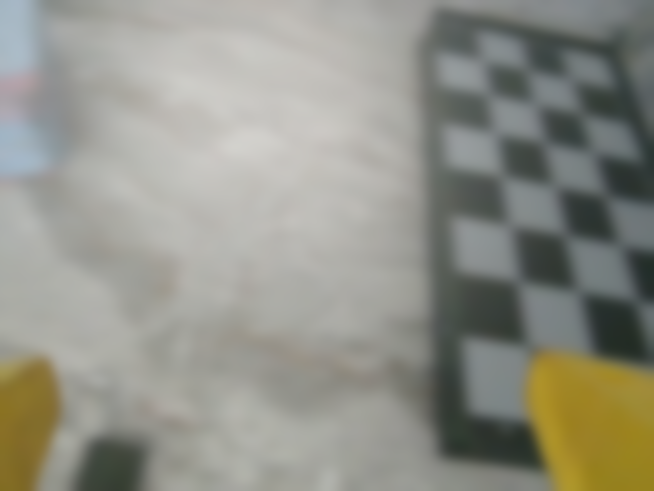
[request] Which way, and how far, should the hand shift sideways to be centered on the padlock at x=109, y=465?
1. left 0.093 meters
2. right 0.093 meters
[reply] 1
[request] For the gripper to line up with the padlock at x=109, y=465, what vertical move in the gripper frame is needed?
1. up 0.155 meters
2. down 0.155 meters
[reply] 2
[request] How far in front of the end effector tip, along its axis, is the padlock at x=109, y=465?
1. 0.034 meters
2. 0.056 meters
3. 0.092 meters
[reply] 3
